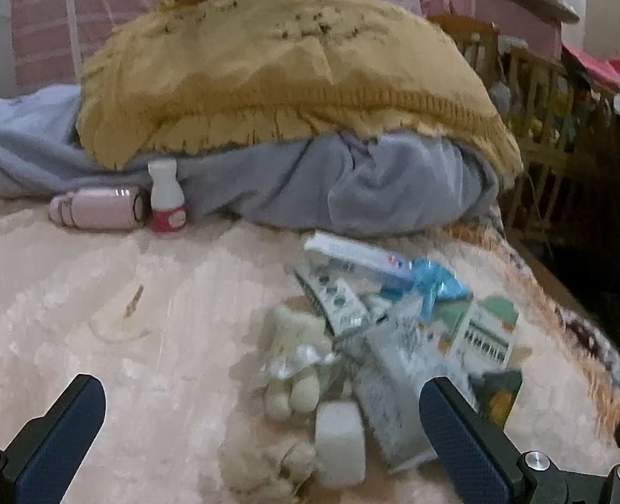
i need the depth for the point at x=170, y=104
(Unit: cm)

around 47.0 cm

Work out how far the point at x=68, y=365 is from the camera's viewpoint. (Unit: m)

around 0.290 m

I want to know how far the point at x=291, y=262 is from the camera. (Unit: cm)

around 47.0 cm

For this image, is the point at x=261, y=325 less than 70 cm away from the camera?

yep

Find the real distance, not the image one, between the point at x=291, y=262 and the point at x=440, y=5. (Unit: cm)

around 126.9 cm

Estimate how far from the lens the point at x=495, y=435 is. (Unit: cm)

around 7.7 cm

